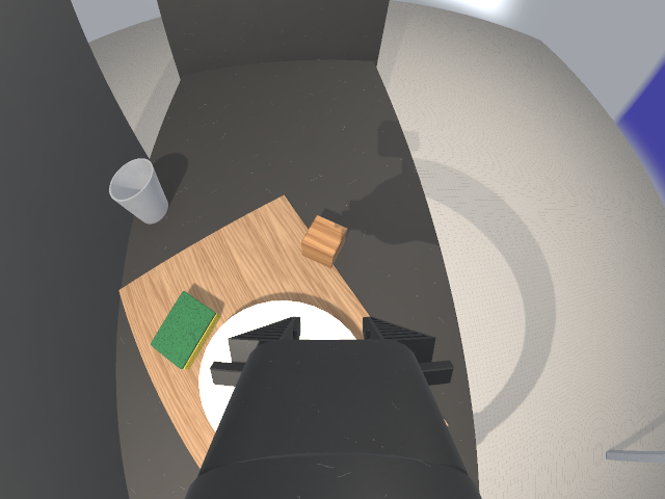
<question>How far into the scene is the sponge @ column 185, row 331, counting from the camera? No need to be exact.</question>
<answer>Roughly 334 mm.</answer>
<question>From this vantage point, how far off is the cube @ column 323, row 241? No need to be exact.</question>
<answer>Roughly 378 mm.</answer>
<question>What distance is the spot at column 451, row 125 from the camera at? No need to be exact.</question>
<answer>Roughly 1872 mm.</answer>
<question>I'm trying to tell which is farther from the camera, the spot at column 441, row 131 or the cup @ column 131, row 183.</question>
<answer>The spot at column 441, row 131.</answer>
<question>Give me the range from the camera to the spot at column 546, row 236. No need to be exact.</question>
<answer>Roughly 1535 mm.</answer>
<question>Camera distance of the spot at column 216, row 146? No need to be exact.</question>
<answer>Roughly 501 mm.</answer>
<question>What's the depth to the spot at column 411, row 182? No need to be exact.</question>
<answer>Roughly 490 mm.</answer>
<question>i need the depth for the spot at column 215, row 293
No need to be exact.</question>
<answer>Roughly 385 mm.</answer>
